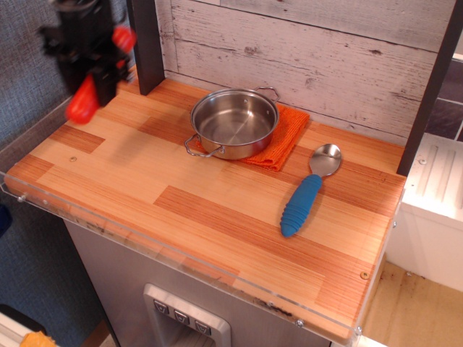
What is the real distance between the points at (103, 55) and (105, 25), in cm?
3.3
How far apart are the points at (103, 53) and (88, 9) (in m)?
0.042
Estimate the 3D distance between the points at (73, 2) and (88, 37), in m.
0.034
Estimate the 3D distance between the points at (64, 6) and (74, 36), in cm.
3.4
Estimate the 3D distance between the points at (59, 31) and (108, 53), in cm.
6.1
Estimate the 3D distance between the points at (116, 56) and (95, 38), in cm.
2.7
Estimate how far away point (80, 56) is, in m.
0.433
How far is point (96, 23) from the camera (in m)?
0.406
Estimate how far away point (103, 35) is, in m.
0.421
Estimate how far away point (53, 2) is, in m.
0.377
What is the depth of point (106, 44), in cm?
41.9
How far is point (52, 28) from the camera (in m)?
0.431
